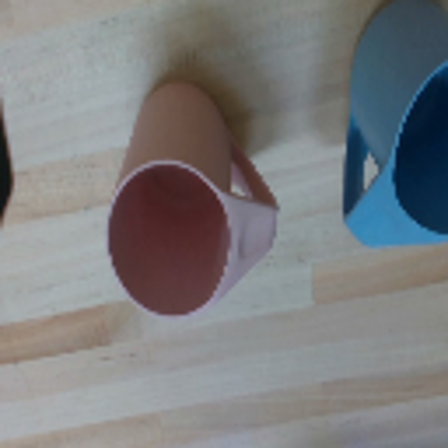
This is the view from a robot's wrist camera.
### Please work out how wide the pink mug at column 180, row 236 is. In inches, please.
Around 4.3 inches across.

### distance the blue cup at column 400, row 92 and the pink mug at column 180, row 236
In inches, please.
roughly 6.4 inches

